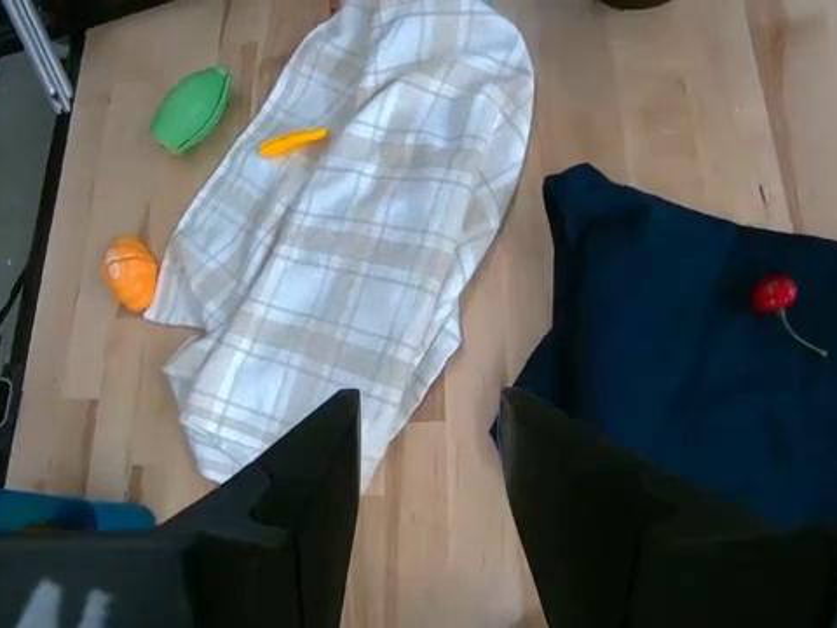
### If I rotate the picture 90 degrees clockwise, is the gripper above or below the thin stem at (782, 313)?
A: below
B: above
B

### With col = 1 - int(2 * x / width), which index would the thin stem at (782, 313) get, column 0 or column 1?
A: column 0
B: column 1
A

